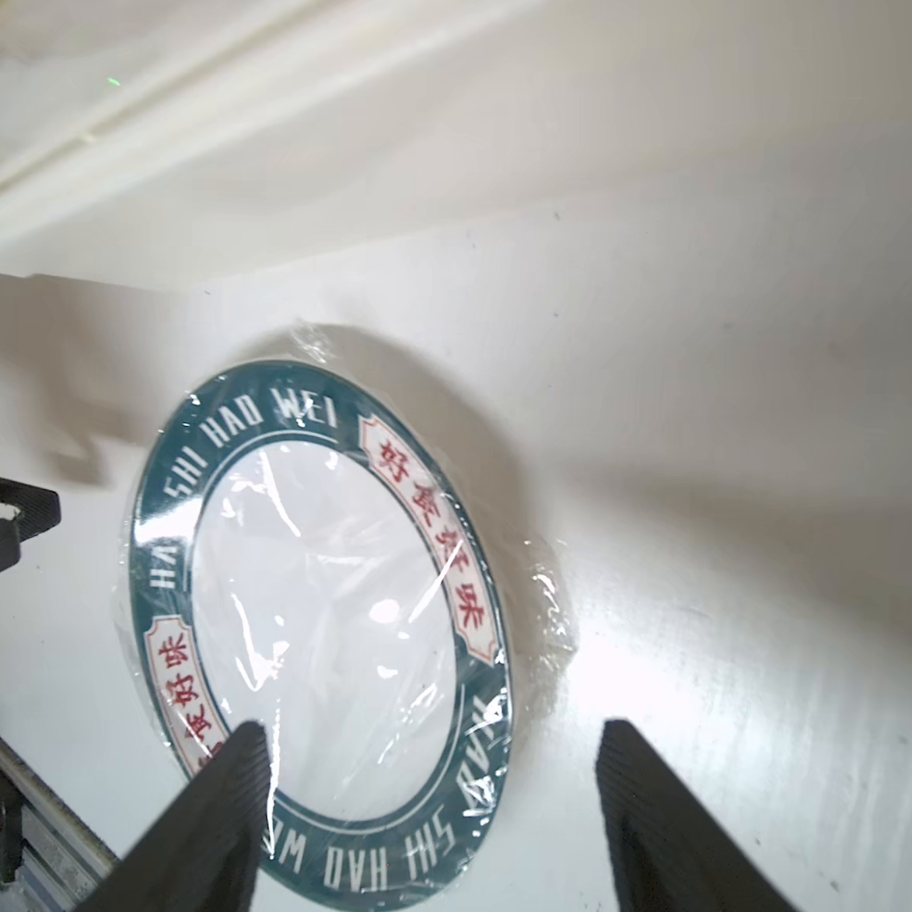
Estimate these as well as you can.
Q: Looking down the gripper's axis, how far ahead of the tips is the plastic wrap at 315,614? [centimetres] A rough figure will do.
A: 8 cm.
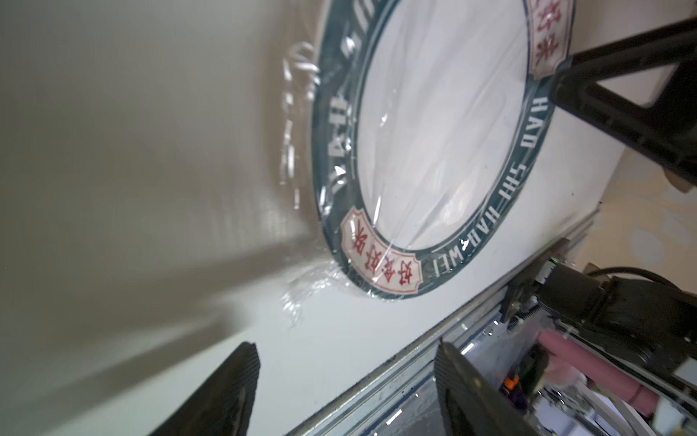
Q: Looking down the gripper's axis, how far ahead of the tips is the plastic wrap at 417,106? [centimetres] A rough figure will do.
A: 6 cm.
